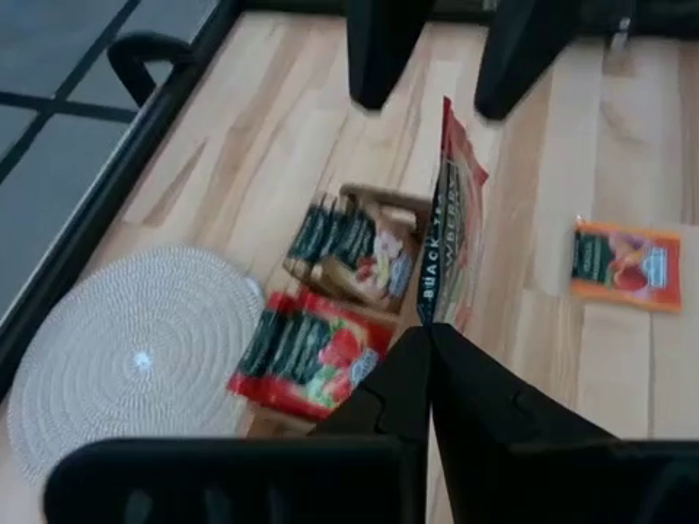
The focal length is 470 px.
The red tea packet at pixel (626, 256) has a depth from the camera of 34.6 centimeters.
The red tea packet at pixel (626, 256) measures 7.3 centimeters across.
